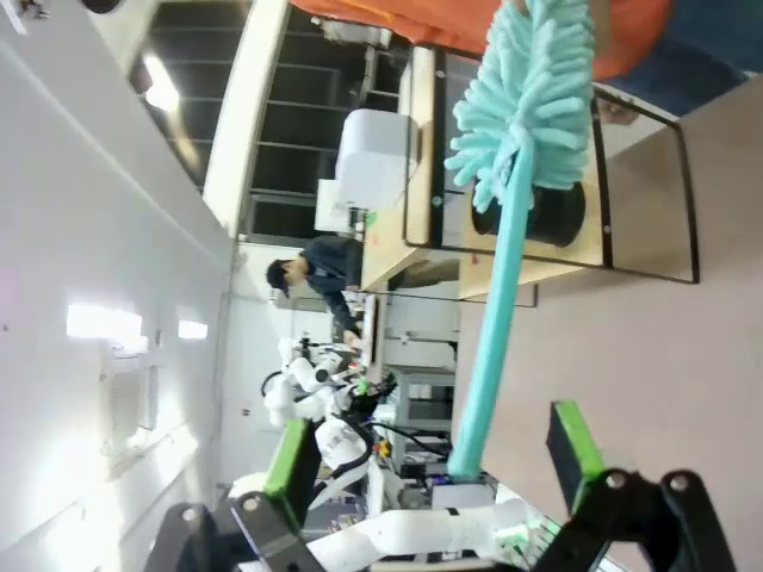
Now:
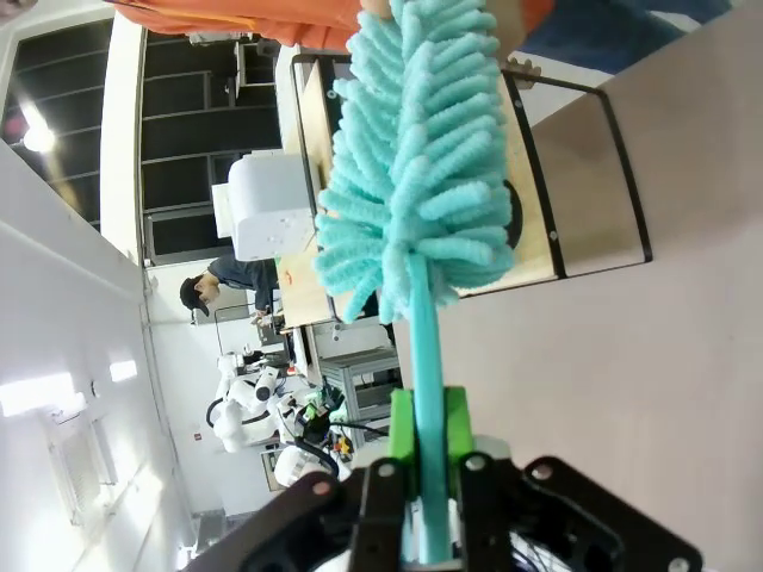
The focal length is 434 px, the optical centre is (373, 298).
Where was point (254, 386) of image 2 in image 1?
[314, 367]
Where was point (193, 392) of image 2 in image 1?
[254, 369]
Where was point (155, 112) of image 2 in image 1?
[281, 98]
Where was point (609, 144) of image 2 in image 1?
[677, 175]
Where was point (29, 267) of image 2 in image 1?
[128, 208]
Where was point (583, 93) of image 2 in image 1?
[661, 126]
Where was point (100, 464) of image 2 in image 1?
[144, 408]
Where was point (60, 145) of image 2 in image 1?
[181, 108]
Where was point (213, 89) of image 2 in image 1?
[340, 89]
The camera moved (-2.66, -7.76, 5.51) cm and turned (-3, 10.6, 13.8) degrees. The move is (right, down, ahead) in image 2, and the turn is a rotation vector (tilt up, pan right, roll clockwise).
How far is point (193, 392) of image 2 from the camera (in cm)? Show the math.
Same point in image 1: (254, 369)
Lens distortion: too large to triangulate
Depth ≈ 568.0 cm
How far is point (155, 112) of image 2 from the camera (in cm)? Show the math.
Same point in image 1: (281, 98)
Lens distortion: too large to triangulate
Depth ≈ 524.5 cm
